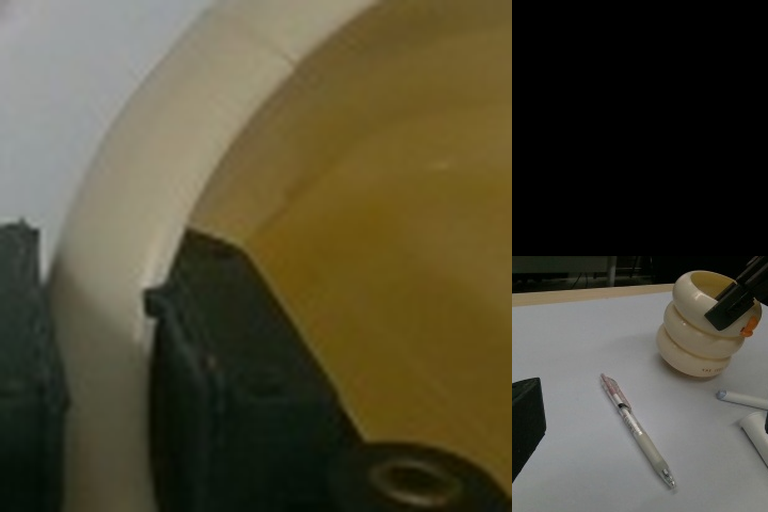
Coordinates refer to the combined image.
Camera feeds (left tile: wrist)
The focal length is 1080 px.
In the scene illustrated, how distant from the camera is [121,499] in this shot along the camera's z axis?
90 mm

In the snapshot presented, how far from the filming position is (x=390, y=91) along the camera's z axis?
0.473ft

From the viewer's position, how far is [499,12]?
12.5cm

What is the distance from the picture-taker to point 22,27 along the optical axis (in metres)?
0.212

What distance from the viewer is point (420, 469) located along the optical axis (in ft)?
0.241

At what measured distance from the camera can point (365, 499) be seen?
0.229 feet

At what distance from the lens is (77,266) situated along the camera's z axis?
9.4 cm

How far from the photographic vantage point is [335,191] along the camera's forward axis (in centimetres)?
16.3

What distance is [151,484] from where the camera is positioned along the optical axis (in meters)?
0.090
